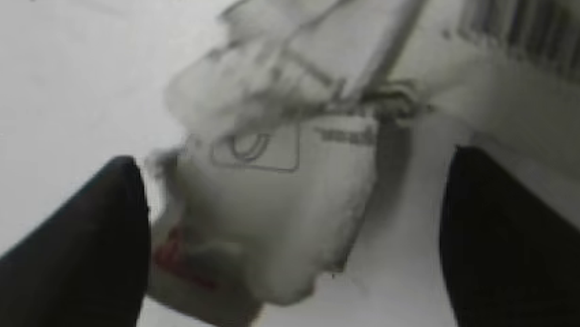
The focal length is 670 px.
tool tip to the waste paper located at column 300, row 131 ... 14 millimetres.
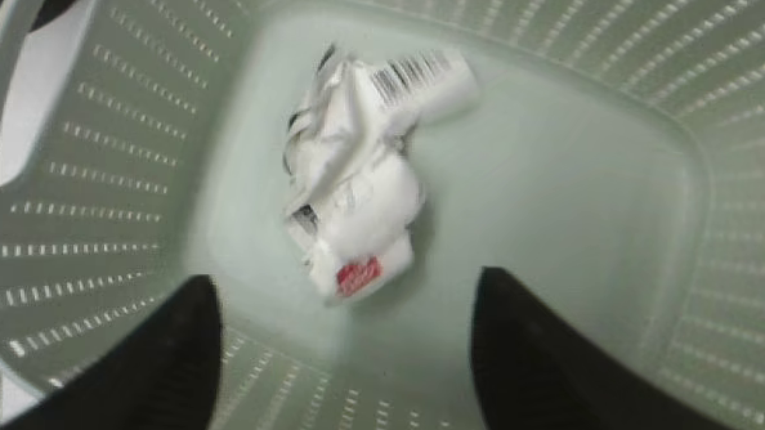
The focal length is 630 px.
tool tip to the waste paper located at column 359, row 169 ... 99 millimetres.
